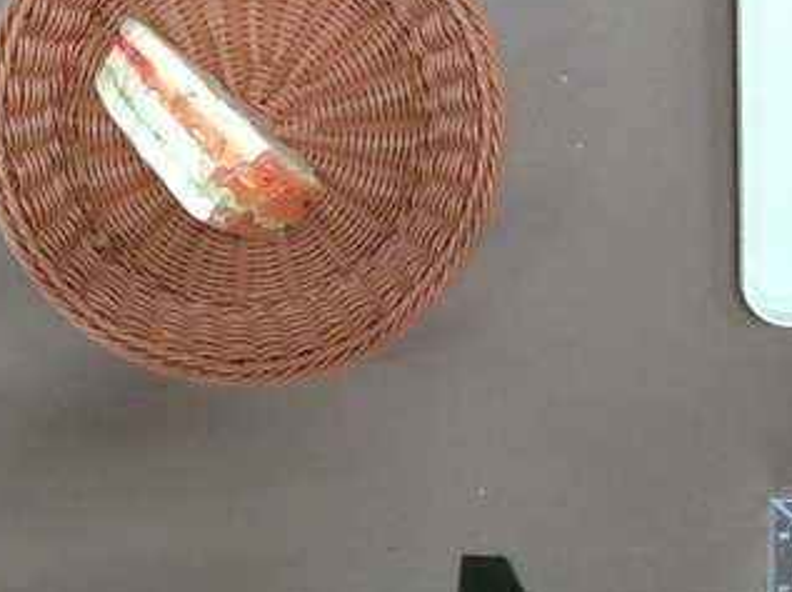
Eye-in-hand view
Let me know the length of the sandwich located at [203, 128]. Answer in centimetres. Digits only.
14

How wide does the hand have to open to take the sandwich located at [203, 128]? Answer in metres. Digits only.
0.05

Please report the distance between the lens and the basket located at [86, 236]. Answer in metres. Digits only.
0.59

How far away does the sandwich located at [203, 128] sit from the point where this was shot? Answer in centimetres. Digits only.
49

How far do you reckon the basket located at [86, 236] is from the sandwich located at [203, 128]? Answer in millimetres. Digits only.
136

